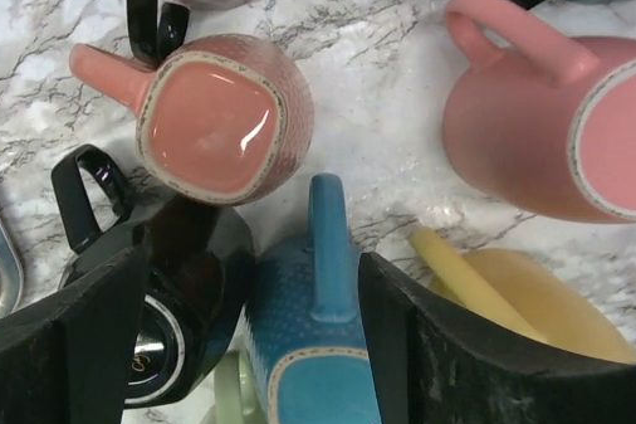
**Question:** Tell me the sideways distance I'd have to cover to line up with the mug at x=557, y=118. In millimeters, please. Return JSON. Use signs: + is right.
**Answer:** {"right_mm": 109}

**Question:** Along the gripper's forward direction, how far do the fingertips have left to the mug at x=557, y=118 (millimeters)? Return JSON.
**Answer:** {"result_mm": 53}

